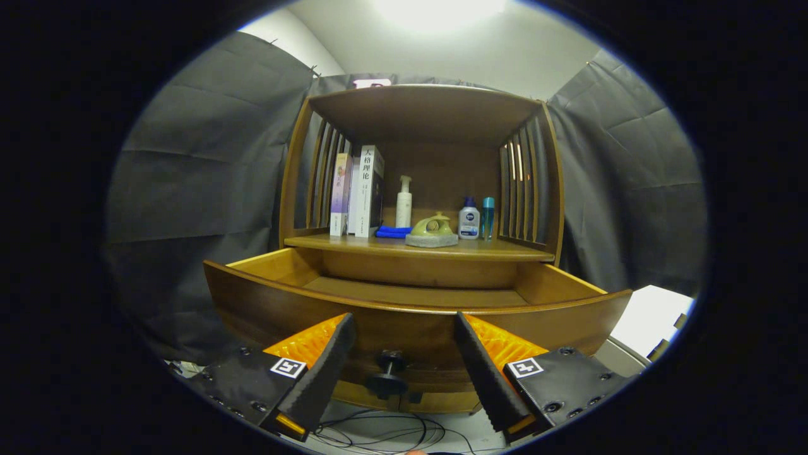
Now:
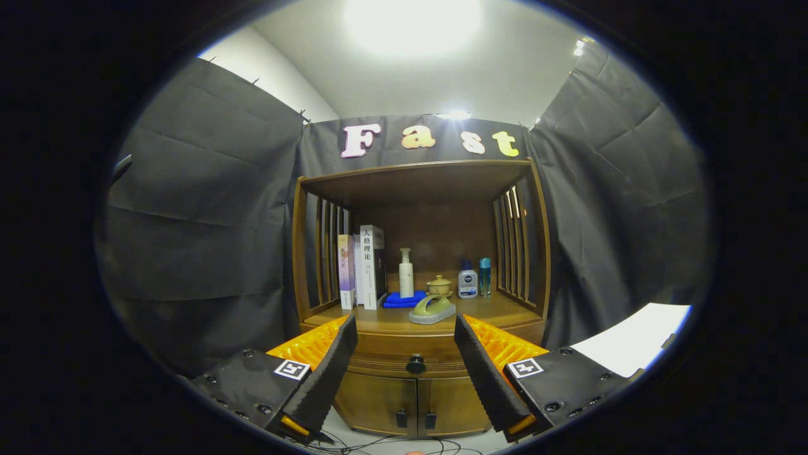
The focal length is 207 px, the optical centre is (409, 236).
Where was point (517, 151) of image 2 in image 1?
hidden
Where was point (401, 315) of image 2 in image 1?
[395, 242]
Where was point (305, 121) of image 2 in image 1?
[315, 75]
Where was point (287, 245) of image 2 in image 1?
[281, 184]
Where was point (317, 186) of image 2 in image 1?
[324, 104]
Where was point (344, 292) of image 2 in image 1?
[335, 214]
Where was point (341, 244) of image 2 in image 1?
[339, 163]
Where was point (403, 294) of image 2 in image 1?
[398, 225]
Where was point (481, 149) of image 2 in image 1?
hidden
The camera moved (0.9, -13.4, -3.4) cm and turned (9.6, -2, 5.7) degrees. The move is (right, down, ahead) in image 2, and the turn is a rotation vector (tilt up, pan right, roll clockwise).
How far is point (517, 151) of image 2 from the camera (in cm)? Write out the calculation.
Same point in image 1: hidden, so can't triangulate
Estimated depth: about 129.3 cm
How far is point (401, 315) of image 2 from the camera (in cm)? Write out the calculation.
Same point in image 1: (395, 242)
Lens distortion: too large to triangulate
Estimated depth: about 48.2 cm
